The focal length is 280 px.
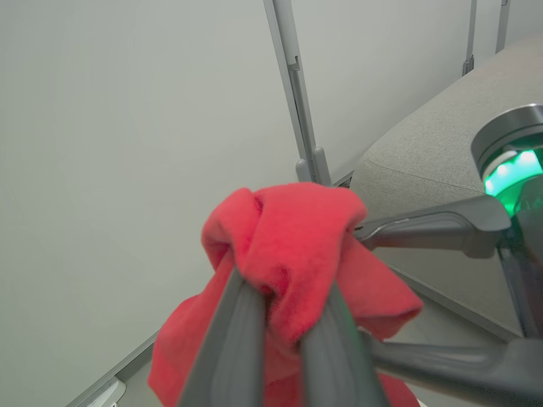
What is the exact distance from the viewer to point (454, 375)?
7.6cm

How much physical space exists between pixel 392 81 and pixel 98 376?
1181mm

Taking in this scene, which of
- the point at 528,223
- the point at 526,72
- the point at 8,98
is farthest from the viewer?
the point at 526,72

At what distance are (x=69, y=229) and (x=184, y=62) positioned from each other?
359 mm

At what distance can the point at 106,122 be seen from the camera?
1.528 feet

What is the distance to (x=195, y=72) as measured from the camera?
20.68 inches

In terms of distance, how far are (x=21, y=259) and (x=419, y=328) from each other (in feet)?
2.430

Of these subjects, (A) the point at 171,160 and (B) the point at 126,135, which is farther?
(A) the point at 171,160

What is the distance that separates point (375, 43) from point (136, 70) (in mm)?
705

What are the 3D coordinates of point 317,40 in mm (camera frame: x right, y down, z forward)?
(118, -416, 676)

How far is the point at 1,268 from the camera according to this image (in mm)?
440

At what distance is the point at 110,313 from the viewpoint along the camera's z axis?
1.894ft

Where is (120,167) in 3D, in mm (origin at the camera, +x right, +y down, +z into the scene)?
(-269, -66, 502)

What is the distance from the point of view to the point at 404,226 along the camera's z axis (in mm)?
109

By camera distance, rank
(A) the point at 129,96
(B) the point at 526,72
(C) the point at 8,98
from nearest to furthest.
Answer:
(C) the point at 8,98 < (A) the point at 129,96 < (B) the point at 526,72

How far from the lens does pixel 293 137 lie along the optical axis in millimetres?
733

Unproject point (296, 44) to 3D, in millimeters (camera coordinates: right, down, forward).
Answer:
(61, -384, 644)

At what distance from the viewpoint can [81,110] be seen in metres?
0.438

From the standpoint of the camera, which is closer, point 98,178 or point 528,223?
point 528,223

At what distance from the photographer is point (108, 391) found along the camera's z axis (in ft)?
2.042

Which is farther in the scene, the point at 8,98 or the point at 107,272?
the point at 107,272

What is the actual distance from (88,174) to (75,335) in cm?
32.2

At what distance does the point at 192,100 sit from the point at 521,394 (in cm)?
58.1
